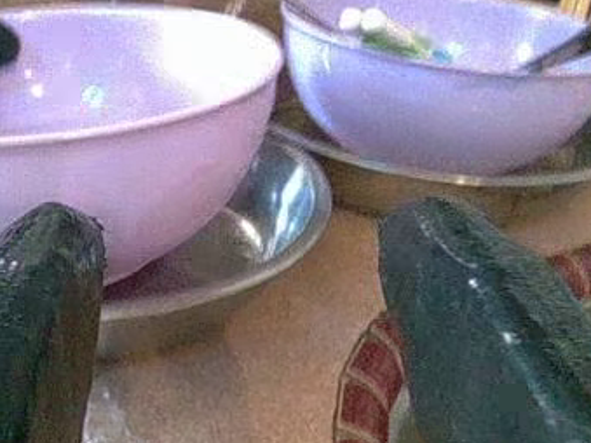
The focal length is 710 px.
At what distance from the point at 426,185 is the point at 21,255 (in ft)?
0.639

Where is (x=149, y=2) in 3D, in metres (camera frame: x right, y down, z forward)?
(-0.089, -0.134, 0.415)

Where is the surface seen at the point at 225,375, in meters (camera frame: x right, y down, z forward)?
(-0.019, 0.042, 0.192)

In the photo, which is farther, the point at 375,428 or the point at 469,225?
the point at 375,428

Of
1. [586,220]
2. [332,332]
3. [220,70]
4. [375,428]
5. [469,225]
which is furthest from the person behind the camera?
[586,220]

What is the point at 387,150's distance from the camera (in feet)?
0.918

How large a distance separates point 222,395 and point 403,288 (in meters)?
0.103

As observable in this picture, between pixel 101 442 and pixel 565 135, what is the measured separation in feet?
0.690

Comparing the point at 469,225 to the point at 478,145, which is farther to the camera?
the point at 478,145

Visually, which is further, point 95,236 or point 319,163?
point 319,163

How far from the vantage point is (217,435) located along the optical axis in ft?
0.570

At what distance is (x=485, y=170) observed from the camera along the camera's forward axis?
0.929ft

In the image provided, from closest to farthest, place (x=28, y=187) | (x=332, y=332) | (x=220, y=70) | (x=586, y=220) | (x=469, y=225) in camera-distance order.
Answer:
(x=469, y=225) → (x=28, y=187) → (x=332, y=332) → (x=220, y=70) → (x=586, y=220)

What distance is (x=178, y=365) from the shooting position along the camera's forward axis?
0.629 feet

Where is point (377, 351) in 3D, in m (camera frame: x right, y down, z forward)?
(0.023, 0.038, 0.215)

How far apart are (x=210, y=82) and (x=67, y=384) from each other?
0.190m

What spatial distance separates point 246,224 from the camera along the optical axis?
9.79 inches

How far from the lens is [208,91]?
251mm

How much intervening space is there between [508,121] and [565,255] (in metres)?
0.056

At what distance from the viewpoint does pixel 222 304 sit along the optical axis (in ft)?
0.580

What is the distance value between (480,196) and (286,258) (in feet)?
0.339

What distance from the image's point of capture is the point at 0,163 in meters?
0.146

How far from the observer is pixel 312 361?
0.668 ft
